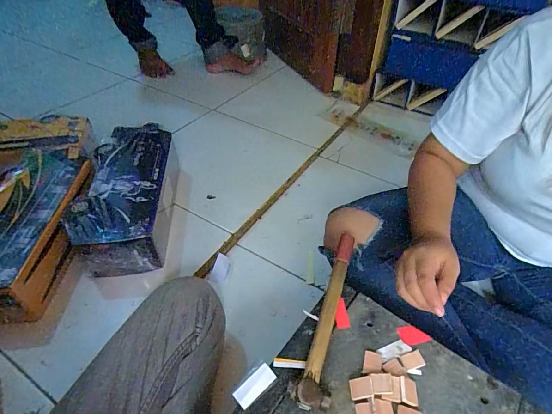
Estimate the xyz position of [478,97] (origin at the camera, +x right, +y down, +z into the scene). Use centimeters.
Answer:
(30.2, -16.2, 49.0)

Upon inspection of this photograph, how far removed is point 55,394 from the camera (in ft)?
1.742

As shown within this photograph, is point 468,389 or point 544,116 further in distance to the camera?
point 544,116

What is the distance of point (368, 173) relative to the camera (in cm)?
94.9

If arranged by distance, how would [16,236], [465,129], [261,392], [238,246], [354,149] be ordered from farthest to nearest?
[354,149] > [238,246] > [16,236] > [465,129] > [261,392]

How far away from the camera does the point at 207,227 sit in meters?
0.774

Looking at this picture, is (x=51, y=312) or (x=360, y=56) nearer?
(x=51, y=312)

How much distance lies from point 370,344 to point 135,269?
1.518ft

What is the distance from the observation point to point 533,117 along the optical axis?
0.453m

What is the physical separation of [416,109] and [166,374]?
1064 mm

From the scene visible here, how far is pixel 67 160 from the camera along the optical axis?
2.410 feet

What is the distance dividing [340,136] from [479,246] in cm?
55.4

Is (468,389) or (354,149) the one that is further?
(354,149)

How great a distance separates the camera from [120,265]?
649mm

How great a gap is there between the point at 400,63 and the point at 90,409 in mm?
1154

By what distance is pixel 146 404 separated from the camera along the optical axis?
0.429 metres

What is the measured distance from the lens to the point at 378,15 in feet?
3.388

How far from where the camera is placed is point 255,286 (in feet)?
2.261

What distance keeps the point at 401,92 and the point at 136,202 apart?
3.019ft

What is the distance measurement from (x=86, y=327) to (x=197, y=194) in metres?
0.357

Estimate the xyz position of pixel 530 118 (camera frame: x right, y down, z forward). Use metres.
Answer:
(0.355, -0.124, 0.455)

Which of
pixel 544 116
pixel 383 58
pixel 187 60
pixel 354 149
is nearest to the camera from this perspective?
pixel 544 116

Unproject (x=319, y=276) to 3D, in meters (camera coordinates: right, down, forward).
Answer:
(0.091, 0.143, 0.701)
